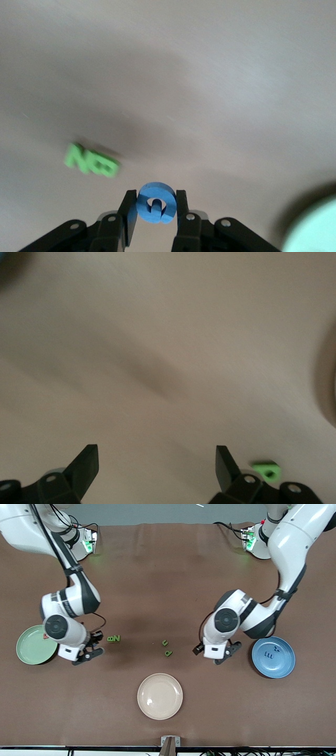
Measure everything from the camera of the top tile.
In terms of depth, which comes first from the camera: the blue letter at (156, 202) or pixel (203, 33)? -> the blue letter at (156, 202)
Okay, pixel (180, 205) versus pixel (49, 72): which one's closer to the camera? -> pixel (180, 205)
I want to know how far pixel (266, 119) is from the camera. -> 234 mm
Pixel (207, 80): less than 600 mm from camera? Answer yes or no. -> yes
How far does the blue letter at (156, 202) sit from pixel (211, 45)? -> 164 mm
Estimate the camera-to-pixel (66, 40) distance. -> 215 mm
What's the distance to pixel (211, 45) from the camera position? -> 213 mm
